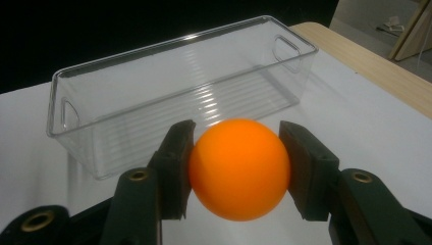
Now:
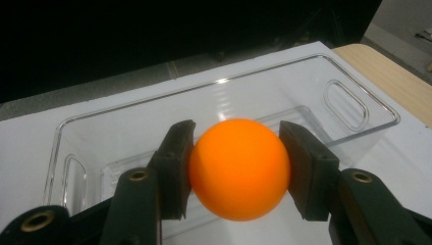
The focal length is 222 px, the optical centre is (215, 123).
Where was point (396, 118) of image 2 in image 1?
[316, 50]
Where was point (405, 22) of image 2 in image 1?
[366, 18]
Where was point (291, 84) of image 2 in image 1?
[246, 43]
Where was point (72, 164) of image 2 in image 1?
[67, 106]
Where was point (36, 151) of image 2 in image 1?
[31, 115]
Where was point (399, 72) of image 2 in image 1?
[341, 40]
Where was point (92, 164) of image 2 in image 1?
[83, 114]
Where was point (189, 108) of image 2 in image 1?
[162, 64]
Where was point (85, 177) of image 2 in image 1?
[78, 120]
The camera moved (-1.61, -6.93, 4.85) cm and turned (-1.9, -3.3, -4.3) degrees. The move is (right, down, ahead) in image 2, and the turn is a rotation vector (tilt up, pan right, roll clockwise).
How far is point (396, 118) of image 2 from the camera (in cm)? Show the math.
Same point in image 1: (316, 50)
Lens distortion: small
With the camera's turn undone = (316, 50) rotated by (1.9, 3.3, 4.3) degrees = (339, 48)
Parallax in y = 48 - 118 = -70 px
Pixels from centre = 48 - 123 = -75 px
Depth = (focal length * move down - pixels from centre * move ahead) / parallax = (222 * (-6.93) - (-75) * 4.85) / (-70) = (-1538.46 - (-363.75)) / (-70) = -1174.71 / (-70) = 16.8 cm
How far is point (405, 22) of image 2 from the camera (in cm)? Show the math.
Same point in image 1: (366, 18)
Lens distortion: small
With the camera's turn undone = (366, 18) rotated by (1.9, 3.3, 4.3) degrees = (397, 17)
Parallax in x = 397 - 405 = -8 px, too small to triangulate
Depth by eye ~ 169.1 cm
